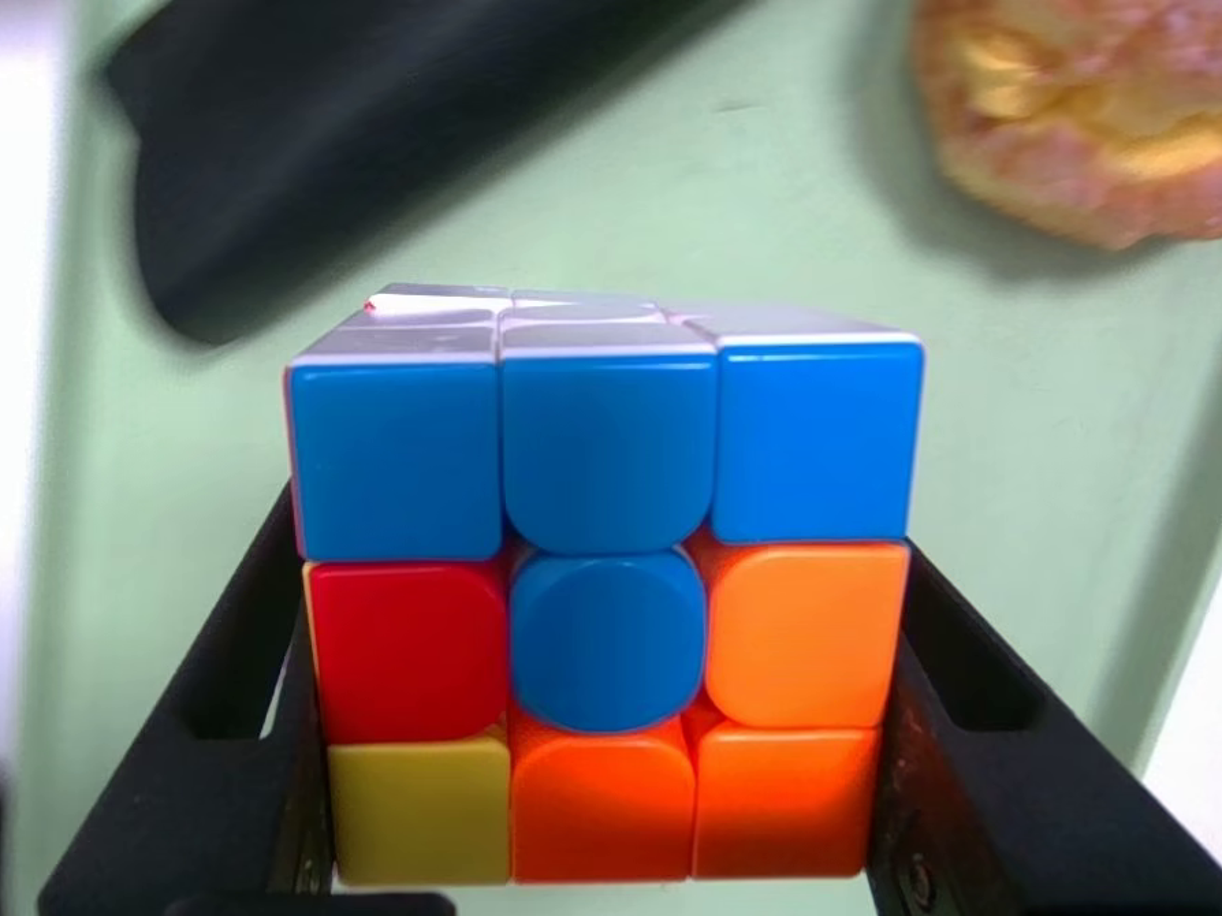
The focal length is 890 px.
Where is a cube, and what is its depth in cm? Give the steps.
Location: (604, 588)
Opposite edges: (511, 641), (703, 641)
Span in the image = 703 - 511 = 192 px
True span: about 1.9 cm
Depth = focal length * true span / span in the image = 890 * 1.9 / 192 = 8.8 cm
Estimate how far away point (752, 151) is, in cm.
18.9
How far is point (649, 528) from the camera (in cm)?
8.6
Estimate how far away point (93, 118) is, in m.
0.22
